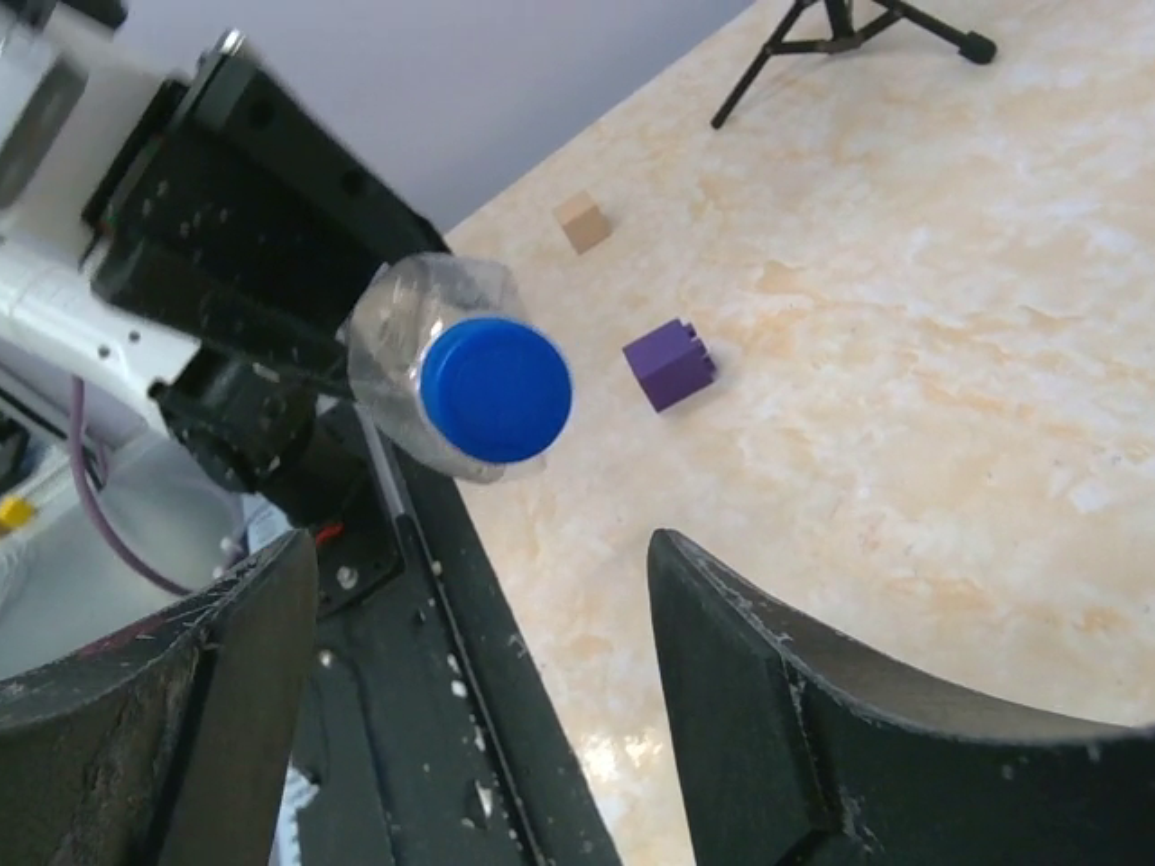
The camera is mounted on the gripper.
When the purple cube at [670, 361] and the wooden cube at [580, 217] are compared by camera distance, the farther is the wooden cube.
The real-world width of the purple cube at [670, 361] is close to 40 mm.
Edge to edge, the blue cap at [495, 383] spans 31 mm.
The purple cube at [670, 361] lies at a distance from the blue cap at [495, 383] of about 303 mm.
